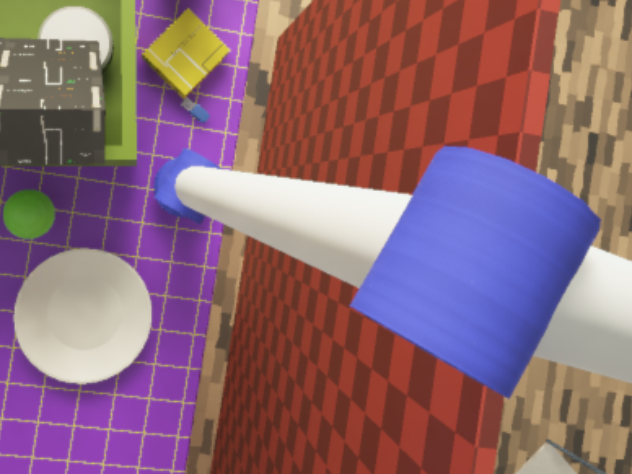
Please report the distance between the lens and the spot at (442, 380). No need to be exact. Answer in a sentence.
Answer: The spot at (442, 380) is at a depth of 66 cm.
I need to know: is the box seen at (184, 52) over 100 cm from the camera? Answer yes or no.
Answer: no
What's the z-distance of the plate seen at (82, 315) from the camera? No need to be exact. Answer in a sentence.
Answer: In camera coordinates, the plate seen at (82, 315) has a depth of 78 cm.
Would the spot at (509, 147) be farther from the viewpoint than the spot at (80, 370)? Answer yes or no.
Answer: no
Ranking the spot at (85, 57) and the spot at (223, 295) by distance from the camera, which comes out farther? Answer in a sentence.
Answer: Out of the spot at (85, 57) and the spot at (223, 295), the one further from the camera is the spot at (223, 295).
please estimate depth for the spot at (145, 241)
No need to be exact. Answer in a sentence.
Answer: Measured from the camera, the spot at (145, 241) is 80 cm away.
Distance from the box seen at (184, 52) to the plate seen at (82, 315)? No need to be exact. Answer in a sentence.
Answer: The segment joining the plate seen at (82, 315) and the box seen at (184, 52) has a length of 34 cm.
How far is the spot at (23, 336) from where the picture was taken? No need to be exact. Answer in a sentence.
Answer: Seen from the camera, the spot at (23, 336) lies at a depth of 75 cm.
